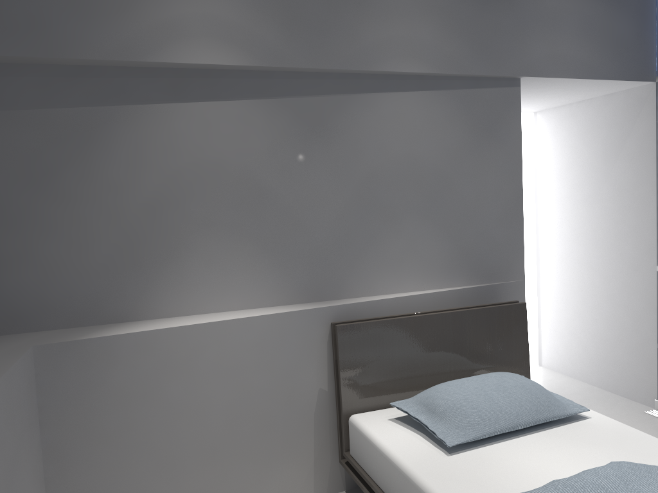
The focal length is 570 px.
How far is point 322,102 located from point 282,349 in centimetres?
118

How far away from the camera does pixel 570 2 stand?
3128mm

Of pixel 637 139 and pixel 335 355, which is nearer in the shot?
pixel 335 355

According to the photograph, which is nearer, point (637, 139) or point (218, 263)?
point (218, 263)

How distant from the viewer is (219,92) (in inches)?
101

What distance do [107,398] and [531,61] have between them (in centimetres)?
265

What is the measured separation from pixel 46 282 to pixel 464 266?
6.59ft

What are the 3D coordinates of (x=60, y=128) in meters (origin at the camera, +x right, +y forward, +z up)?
(-1.11, 2.36, 0.49)

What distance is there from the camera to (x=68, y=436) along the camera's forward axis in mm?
2189

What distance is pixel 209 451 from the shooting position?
2.43 m

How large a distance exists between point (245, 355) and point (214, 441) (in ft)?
1.25

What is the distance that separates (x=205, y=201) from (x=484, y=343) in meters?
1.51

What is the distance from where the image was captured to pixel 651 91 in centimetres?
341

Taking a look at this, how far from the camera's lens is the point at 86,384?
221 centimetres

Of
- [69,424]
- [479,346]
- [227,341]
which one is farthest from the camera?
[479,346]

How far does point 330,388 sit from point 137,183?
50.2 inches

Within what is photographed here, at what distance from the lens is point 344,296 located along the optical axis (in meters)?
2.81

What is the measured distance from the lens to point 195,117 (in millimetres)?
2535

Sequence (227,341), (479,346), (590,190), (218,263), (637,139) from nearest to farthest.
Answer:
(227,341) < (218,263) < (479,346) < (637,139) < (590,190)

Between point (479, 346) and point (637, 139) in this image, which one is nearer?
point (479, 346)

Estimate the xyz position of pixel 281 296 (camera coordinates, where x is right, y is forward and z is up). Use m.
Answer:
(-0.23, 2.71, -0.24)

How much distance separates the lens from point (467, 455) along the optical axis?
82.7 inches

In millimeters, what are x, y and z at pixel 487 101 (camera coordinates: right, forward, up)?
(838, 3015, 770)
